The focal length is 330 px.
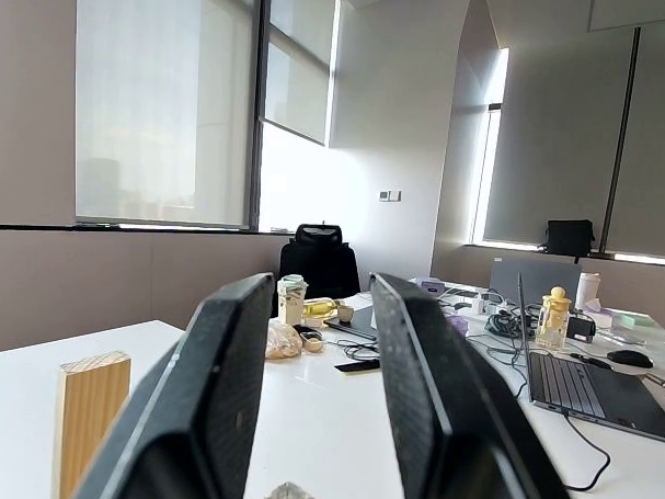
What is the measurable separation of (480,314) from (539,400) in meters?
0.54

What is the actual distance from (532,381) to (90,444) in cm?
77.0

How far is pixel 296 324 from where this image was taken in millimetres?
890

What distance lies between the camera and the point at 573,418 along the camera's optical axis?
1.869 ft

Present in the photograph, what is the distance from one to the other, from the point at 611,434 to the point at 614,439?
0.60 inches

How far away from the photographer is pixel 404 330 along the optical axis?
0.07 metres

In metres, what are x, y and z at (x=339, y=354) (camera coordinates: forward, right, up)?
(0.766, 0.015, -0.246)

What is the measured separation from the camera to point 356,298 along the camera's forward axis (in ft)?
4.39

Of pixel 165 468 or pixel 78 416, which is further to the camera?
pixel 78 416

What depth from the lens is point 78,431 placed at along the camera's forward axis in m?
0.18

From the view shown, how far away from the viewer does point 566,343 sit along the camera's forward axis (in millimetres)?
989

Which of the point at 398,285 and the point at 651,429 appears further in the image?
the point at 651,429

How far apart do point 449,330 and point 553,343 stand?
3.538ft

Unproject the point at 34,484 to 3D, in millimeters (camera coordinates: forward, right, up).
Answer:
(344, -328, -258)

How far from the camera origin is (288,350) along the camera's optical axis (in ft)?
2.40

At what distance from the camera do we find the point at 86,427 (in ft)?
0.61

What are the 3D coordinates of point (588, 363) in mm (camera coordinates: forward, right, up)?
(848, 661, -294)

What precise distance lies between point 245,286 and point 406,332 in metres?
0.04

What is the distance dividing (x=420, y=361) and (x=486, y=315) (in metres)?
1.19

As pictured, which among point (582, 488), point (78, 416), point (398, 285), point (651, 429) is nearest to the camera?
point (398, 285)

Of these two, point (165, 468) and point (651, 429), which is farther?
point (651, 429)

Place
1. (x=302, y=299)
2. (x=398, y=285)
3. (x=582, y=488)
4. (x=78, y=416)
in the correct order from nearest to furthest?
(x=398, y=285), (x=78, y=416), (x=582, y=488), (x=302, y=299)

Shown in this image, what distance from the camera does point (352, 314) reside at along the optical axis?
0.98 metres
